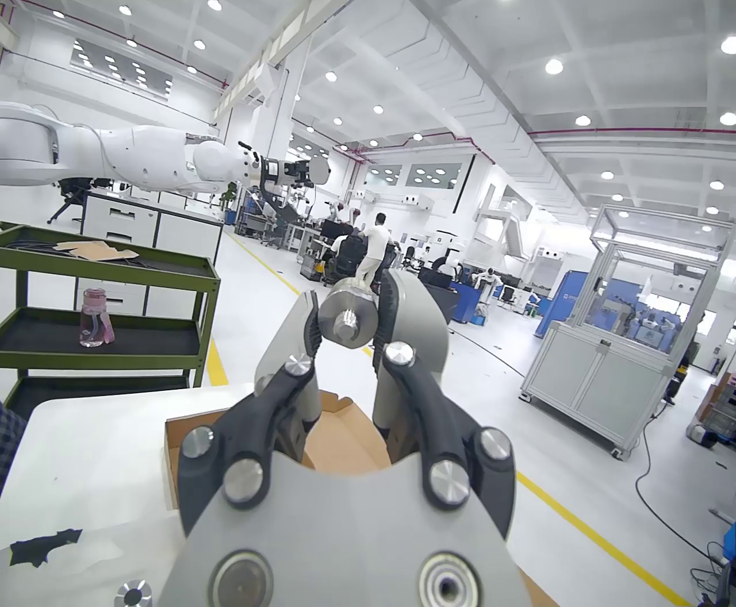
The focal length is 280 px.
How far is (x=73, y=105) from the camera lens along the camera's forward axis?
4.759 metres

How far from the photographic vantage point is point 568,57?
8.574ft

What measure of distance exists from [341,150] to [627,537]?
6989 mm

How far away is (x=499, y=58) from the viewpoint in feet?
9.964

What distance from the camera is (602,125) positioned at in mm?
3361

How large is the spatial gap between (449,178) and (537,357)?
4763 millimetres

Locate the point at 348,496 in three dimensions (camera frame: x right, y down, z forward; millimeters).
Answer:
(-2, 42, 56)

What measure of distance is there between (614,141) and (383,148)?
439.9cm

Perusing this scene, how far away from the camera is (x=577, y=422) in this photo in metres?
2.216

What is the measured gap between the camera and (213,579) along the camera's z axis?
4.3 centimetres

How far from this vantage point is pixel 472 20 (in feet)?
8.760

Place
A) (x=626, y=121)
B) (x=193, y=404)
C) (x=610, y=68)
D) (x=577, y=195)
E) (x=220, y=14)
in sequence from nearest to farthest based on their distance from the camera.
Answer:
(x=193, y=404) → (x=610, y=68) → (x=626, y=121) → (x=220, y=14) → (x=577, y=195)

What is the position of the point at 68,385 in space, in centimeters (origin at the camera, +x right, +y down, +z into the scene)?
(-109.9, 34.9, 96.8)

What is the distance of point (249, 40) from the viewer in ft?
13.830

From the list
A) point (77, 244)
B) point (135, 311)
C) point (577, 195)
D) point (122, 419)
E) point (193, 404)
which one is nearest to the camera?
point (122, 419)

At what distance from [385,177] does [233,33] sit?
376.4 cm

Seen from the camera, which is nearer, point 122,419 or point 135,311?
point 122,419

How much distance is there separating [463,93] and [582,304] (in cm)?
287.1

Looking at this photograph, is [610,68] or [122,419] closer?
[122,419]

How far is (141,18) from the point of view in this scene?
418.9 cm

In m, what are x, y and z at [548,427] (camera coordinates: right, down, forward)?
(1.451, 1.024, 2.017)

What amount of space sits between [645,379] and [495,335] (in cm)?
242.3

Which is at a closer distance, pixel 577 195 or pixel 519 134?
pixel 519 134
